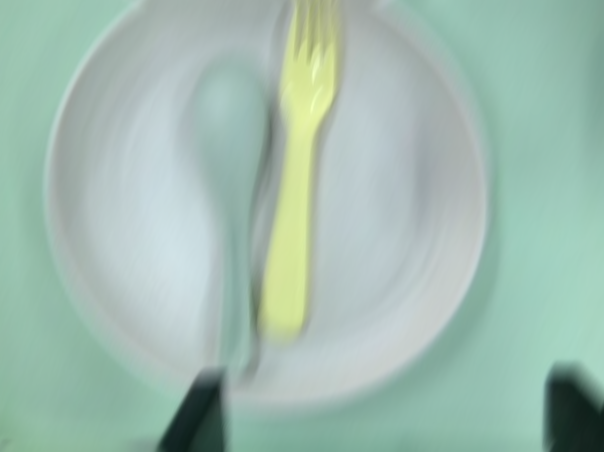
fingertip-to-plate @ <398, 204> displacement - Right by 1.5 centimetres; up by 4.1 centimetres; forward by 11.1 centimetres
